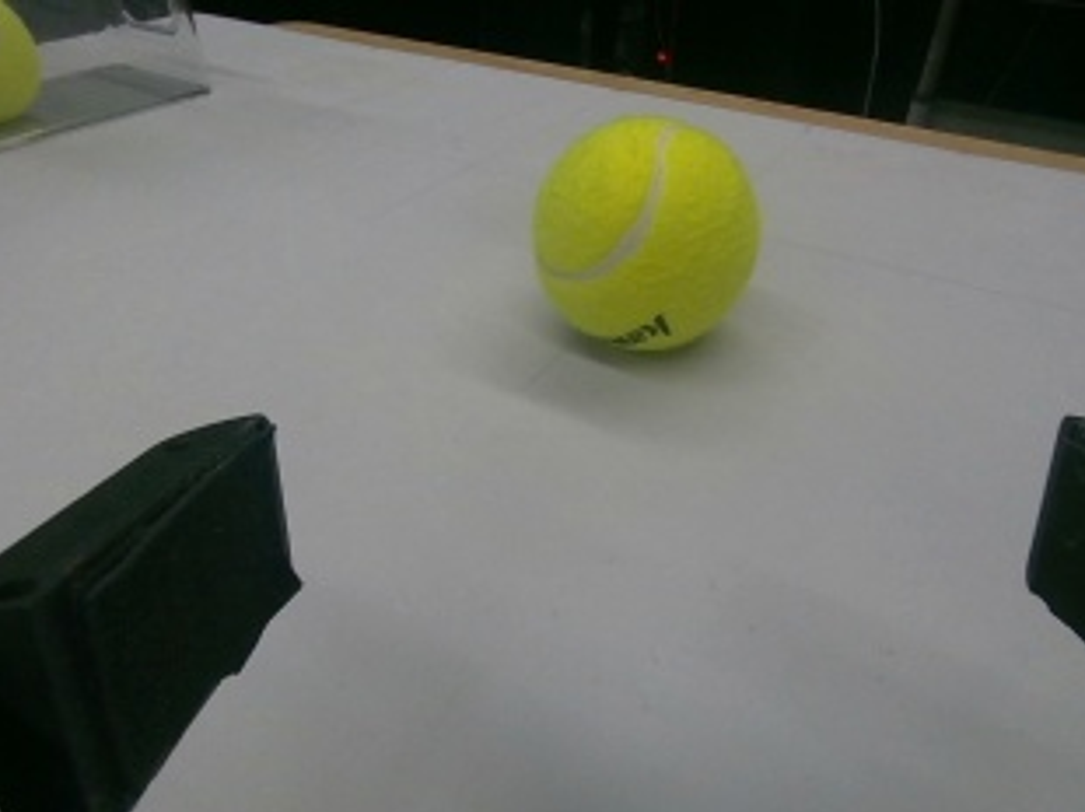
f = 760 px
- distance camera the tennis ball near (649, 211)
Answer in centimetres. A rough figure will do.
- 19 centimetres
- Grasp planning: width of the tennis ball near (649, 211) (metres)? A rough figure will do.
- 0.06 metres
